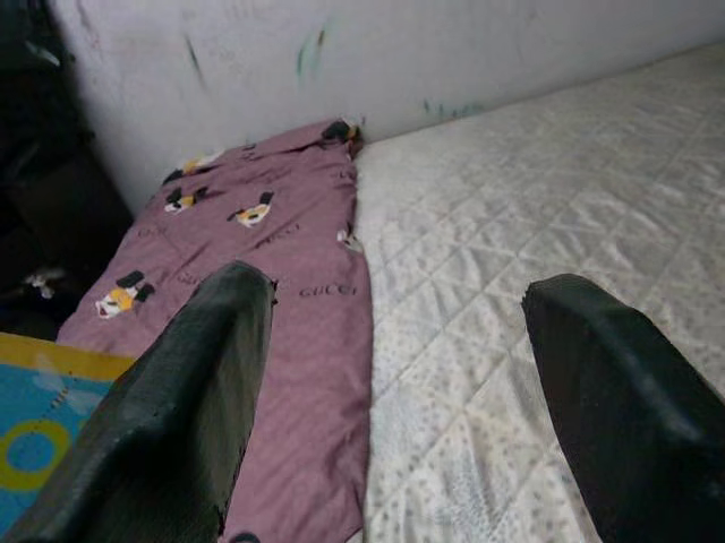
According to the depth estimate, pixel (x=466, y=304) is 65.9 centimetres from the camera.
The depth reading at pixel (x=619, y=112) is 105.4 centimetres.
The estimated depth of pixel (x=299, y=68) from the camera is 125.8 centimetres.
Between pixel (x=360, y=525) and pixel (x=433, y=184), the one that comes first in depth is pixel (x=360, y=525).
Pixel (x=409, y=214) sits 92.7 centimetres from the camera.
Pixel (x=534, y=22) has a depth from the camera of 121.5 centimetres.
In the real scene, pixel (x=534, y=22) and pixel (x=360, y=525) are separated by 126.9 centimetres, point to point.
